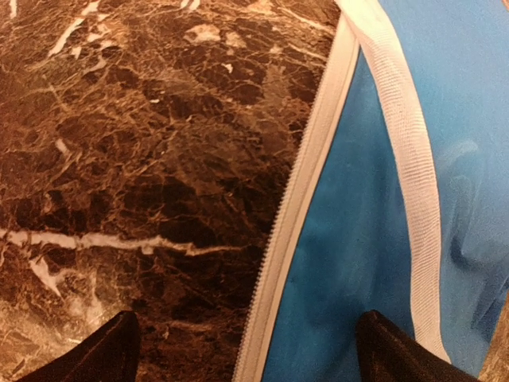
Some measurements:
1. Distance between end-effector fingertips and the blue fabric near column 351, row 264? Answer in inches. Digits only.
1.8
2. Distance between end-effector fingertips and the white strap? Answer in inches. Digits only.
6.0
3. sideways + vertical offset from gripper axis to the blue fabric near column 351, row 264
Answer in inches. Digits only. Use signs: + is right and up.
[1.5, 0.9]
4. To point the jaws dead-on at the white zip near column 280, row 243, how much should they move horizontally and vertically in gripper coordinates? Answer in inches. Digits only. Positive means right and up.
[0.5, 1.0]
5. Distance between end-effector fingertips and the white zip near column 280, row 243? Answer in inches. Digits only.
1.4
